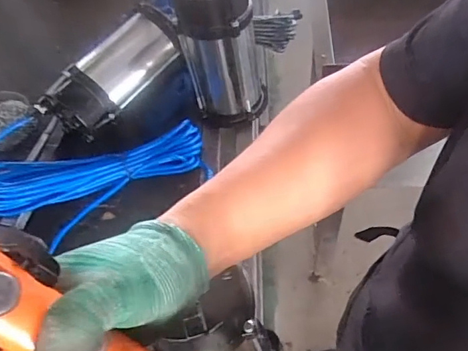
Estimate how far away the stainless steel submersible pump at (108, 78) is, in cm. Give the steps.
Endpoints: (58, 119), (172, 22)
True size ≈ 27.0 cm
Size in the image = √((172 − 58)² + (119 − 22)²) = 150 px
Focal length ≈ 440 px
Depth = focal length × true size / size in the image = 440 × 27.0 / 150 = 79.2 cm
